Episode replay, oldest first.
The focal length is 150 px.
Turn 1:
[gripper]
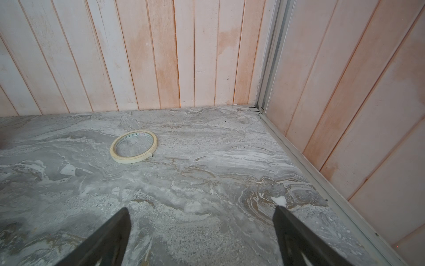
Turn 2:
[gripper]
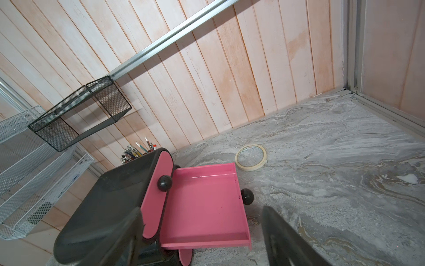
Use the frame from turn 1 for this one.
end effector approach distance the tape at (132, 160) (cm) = 16.3
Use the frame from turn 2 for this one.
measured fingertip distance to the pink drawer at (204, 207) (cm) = 25.4
